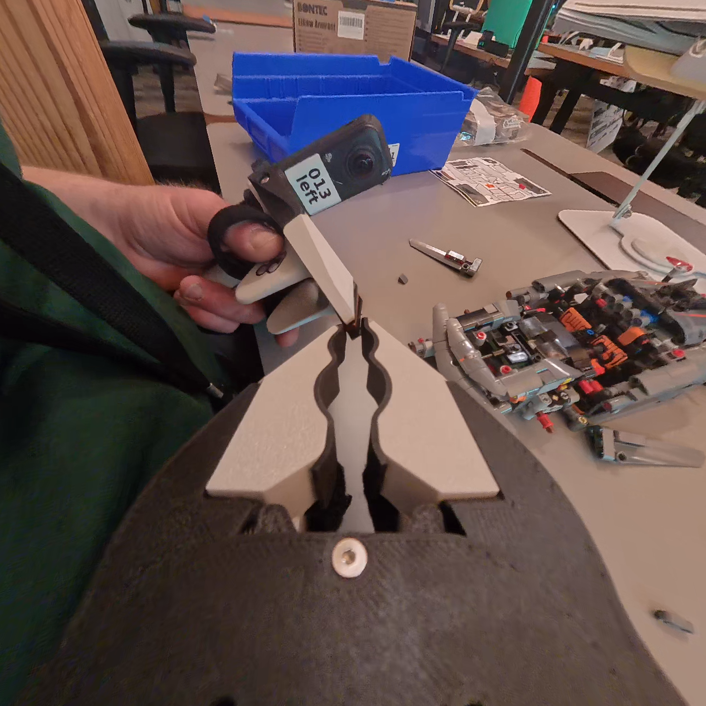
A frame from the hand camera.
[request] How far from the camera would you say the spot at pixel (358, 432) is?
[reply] It's 20.4 cm away.
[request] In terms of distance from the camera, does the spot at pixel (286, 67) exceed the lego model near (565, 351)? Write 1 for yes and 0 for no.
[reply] 1
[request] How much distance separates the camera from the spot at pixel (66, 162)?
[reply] It's 42.6 cm away.
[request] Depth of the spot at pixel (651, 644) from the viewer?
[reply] Maybe 15.0 cm.
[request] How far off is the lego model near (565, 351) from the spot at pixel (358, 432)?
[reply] It comes to 15.7 cm.
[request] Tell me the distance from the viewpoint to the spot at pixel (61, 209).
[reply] About 13.5 cm from the camera.
